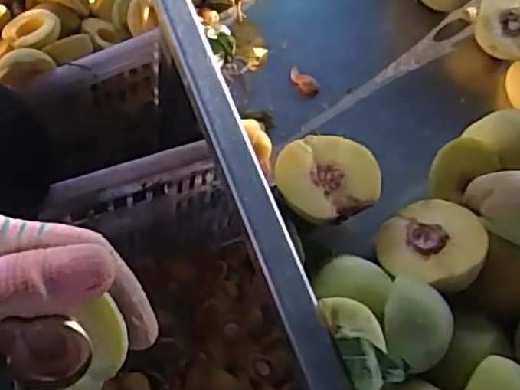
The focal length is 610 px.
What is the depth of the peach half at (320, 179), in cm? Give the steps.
Edge pixels: (273, 178), (381, 178)
Physical size ≈ 7.2 cm
Apparent size = 381 − 273 = 108 px
Distance from the camera = focal length × physical size / apparent size = 610 × 7.2 / 108 = 40.7 cm
